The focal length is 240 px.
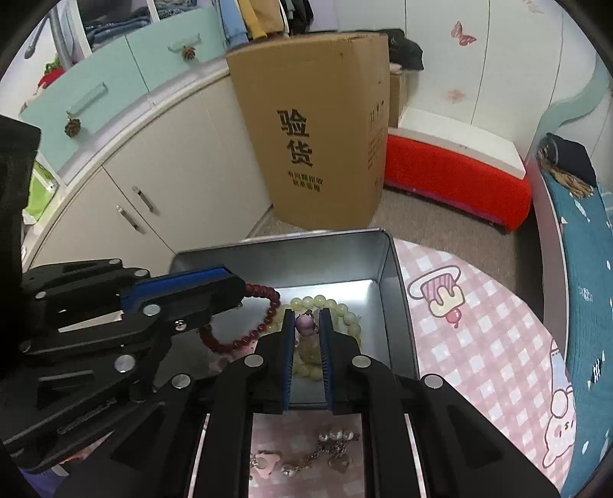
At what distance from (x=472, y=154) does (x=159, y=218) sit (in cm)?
121.9

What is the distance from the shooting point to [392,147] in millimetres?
918

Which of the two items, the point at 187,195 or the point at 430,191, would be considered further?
the point at 430,191

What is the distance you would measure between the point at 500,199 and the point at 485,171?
168mm

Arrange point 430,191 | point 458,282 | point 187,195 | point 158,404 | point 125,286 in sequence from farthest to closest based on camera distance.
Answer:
1. point 430,191
2. point 187,195
3. point 458,282
4. point 125,286
5. point 158,404

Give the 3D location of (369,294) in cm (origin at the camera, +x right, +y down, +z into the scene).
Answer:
(4.9, 3.0, 18.2)

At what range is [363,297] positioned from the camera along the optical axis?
18.2cm

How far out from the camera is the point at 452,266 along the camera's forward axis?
0.18m

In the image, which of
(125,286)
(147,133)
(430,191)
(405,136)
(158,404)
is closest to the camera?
(158,404)

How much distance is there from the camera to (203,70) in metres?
0.59

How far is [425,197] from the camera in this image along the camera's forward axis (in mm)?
1139

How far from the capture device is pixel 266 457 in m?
0.12

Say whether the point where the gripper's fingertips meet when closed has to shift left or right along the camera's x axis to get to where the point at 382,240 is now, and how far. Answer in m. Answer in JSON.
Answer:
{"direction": "right", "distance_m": 0.043}

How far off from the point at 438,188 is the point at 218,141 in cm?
96.9

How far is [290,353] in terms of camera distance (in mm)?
88

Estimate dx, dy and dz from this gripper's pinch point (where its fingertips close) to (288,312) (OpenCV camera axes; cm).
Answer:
(-1.1, -0.9, -1.3)

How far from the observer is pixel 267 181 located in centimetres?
98.6

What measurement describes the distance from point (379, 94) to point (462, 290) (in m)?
0.69

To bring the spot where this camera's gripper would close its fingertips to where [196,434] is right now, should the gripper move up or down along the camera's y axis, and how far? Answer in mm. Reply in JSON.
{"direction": "down", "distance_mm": 22}

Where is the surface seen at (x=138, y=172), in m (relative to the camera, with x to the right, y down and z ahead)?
(-0.465, -0.231, 0.500)

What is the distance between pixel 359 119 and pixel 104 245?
0.79 m

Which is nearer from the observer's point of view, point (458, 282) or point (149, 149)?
point (458, 282)

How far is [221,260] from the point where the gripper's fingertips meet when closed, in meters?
0.07

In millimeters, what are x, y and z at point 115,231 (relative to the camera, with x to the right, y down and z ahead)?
(-530, -69, 494)

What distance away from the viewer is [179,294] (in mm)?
91

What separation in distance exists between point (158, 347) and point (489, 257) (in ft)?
4.09
